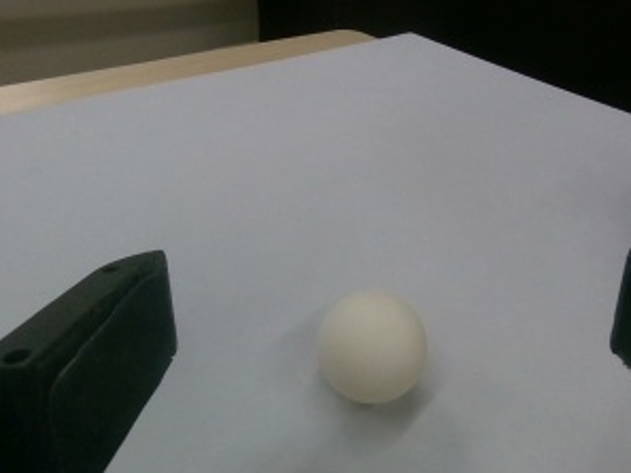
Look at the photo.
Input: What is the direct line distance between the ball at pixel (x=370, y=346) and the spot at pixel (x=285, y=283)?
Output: About 7.7 cm
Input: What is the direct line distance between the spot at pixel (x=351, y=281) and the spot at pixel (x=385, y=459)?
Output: About 8.7 cm
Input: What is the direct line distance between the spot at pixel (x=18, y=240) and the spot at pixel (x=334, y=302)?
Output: About 15.5 cm
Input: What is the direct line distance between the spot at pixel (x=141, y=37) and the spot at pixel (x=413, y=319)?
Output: About 159.9 cm
